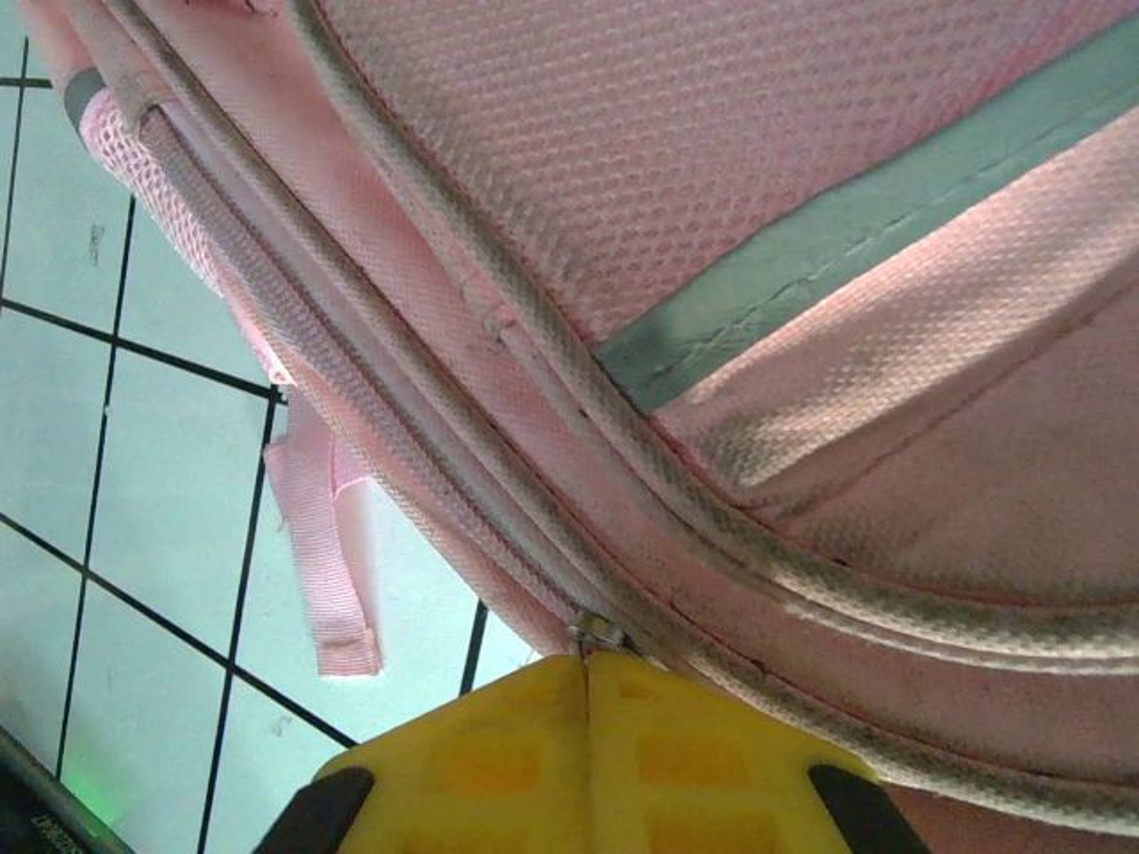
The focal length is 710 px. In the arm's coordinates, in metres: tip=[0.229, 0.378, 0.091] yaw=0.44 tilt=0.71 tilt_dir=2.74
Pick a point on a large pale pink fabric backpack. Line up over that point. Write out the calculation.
Large pale pink fabric backpack: pixel (803, 178)
Going straight down, the gripper lands at: (750, 596)
Gap right in the picture: about 0.030 m
Gap up in the picture: about 0.063 m
Picture right, in the arm's axes = (cos(yaw), sin(yaw)) = (cos(0.44), sin(0.44)) = (0.905, 0.426)
Picture up, in the arm's axes = (-sin(yaw), cos(yaw)) = (-0.426, 0.905)
Move = gap right * picture right + gap up * picture up = 0.030 * (0.905, 0.426) + 0.063 * (-0.426, 0.905) = (0.000, 0.070) m
Goal = tip + move = (0.229, 0.378) + (0.000, 0.070) = (0.229, 0.448) m
Length of the move = sqrt(0.000^2 + 0.070^2) = 0.070 m
Lined up before moving (within 0.02 m)? 0.070 >= 0.02, so no
